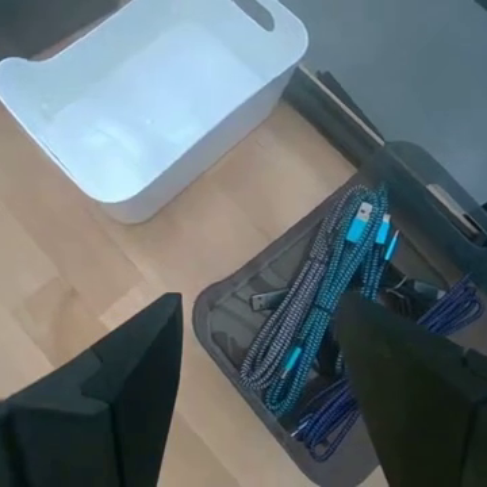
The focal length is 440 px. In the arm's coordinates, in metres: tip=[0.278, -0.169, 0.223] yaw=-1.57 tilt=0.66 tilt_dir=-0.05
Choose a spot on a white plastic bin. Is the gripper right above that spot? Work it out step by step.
White plastic bin: at (149, 96)
Where the gripper would land: (211, 358)
Offset right in the image ≈ -0.054 m
Offset up in the image ≈ 0.219 m
Image right, in the arm's axes = (cos(yaw), sin(yaw)) = (cos(-1.57), sin(-1.57)) = (0.001, -1.000)
Image up, in the arm's axes = (-sin(yaw), cos(yaw)) = (1.000, 0.001)
Move = offset right * image right + offset up * image up = -0.054 * (0.001, -1.000) + 0.219 * (1.000, 0.001) = (0.219, 0.054) m
Goal = tip + move = (0.278, -0.169) + (0.219, 0.054) = (0.497, -0.115) m
Length of the move = sqrt(0.219^2 + 0.054^2) = 0.226 m
Lined up (within 0.02 m)? 0.226 >= 0.02, so no
